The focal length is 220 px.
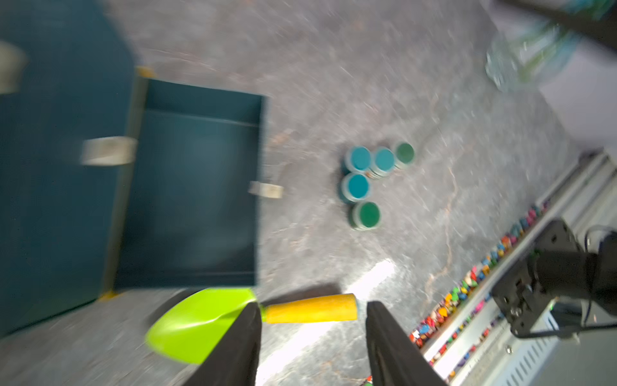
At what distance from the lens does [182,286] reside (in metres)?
0.20

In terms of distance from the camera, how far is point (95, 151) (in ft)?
0.47

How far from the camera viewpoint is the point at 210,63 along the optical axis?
29.3 centimetres

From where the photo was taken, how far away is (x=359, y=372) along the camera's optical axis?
25.7 centimetres

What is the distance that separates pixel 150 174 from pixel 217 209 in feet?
0.27

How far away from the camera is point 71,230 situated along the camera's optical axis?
0.434 feet

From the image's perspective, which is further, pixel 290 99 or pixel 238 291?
pixel 290 99

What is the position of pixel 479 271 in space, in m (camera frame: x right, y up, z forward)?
(0.254, -0.114, 0.324)

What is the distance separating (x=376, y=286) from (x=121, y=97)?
0.32 meters

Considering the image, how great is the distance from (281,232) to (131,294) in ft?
0.54

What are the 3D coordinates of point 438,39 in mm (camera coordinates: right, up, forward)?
(237, 261, 401)

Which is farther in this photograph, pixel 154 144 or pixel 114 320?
pixel 154 144

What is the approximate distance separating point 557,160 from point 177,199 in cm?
64.1

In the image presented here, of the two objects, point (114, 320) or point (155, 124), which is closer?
point (114, 320)

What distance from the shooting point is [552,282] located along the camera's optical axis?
0.30 meters

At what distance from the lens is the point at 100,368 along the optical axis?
20.7 cm

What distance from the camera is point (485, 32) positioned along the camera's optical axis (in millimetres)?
434

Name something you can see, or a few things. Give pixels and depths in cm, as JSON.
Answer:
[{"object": "green trowel", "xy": [200, 320], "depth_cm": 22.6}]
